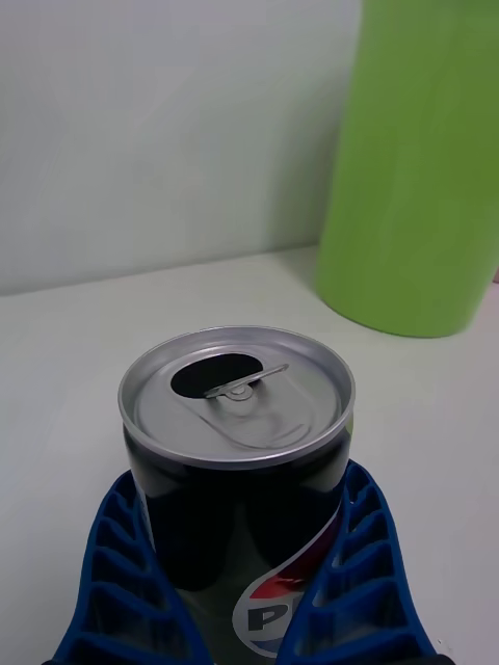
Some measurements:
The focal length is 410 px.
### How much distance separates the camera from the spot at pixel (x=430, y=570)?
183mm from the camera.

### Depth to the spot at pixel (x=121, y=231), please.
Maybe 351mm.

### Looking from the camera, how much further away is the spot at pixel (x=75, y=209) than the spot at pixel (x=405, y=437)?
78mm farther.

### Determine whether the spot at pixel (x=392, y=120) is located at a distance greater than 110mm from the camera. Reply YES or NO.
YES.

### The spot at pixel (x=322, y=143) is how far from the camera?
Somewhere near 395mm.

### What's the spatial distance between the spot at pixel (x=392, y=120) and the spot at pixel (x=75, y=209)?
~244mm

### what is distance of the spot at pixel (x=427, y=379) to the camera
Maybe 296mm.

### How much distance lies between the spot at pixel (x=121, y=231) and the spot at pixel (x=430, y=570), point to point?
322mm

